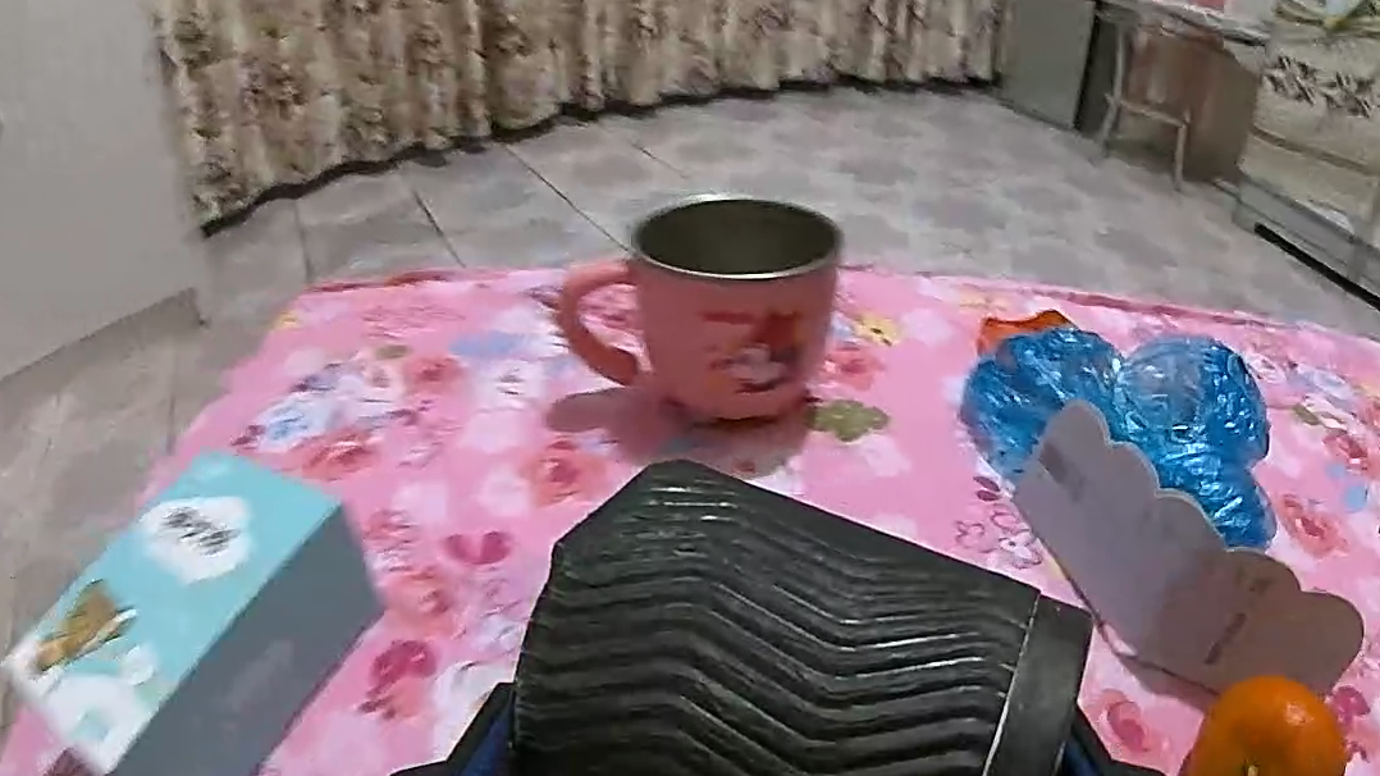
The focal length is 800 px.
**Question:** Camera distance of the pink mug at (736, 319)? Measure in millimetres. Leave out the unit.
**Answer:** 262

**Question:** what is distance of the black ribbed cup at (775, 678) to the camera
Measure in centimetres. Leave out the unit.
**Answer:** 10

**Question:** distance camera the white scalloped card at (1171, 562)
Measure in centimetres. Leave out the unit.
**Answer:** 21

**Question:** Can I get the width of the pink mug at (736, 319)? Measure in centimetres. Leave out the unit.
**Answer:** 10

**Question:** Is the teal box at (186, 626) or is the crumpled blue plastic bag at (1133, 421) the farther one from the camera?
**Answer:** crumpled blue plastic bag

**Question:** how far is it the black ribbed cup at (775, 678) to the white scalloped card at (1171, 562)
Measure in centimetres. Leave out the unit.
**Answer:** 16

